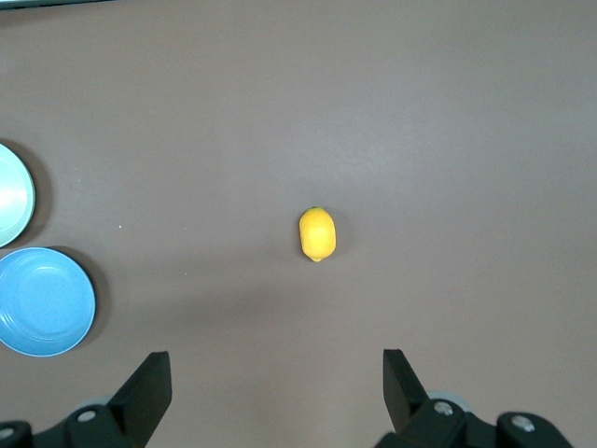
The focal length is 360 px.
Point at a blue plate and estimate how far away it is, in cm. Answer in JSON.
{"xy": [42, 301], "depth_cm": 64.9}
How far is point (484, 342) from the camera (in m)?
0.66
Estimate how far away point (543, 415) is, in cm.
66.6
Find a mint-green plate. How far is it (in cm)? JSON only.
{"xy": [8, 196], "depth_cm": 63.5}
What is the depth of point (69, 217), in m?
0.64
